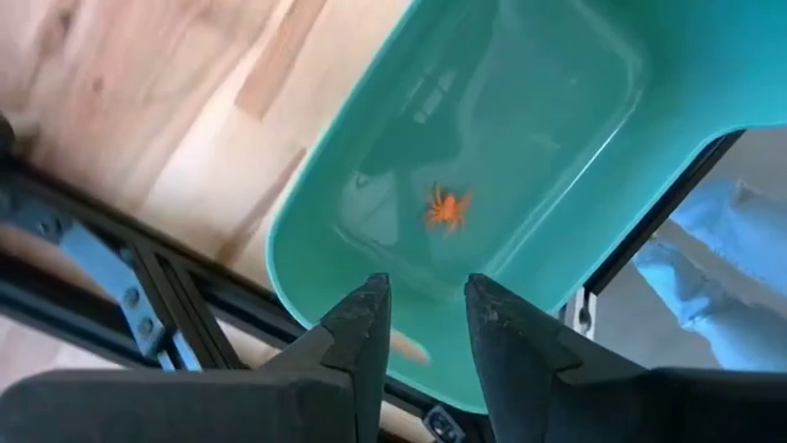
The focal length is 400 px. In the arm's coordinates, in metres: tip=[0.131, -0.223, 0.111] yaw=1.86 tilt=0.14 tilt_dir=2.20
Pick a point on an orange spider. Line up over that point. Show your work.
Orange spider: at (446, 208)
Going straight down, the gripper lands at: (386, 196)
Error right in the image: about 0.035 m
Error up in the image: about -0.008 m
Image right, in the arm's axes = (cos(yaw), sin(yaw)) = (cos(1.86), sin(1.86)) = (-0.285, 0.958)
Image up, in the arm's axes = (-sin(yaw), cos(yaw)) = (-0.958, -0.285)
Move = error right * image right + error up * image up = 0.035 * (-0.285, 0.958) + (-0.008) * (-0.958, -0.285) = (-0.002, 0.036) m
Target = tip + move = (0.131, -0.223) + (-0.002, 0.036) = (0.129, -0.187) m
Length of the move = sqrt((-0.002)^2 + 0.036^2) = 0.036 m
Lined up before moving (within 0.02 m)? 0.036 >= 0.02, so no
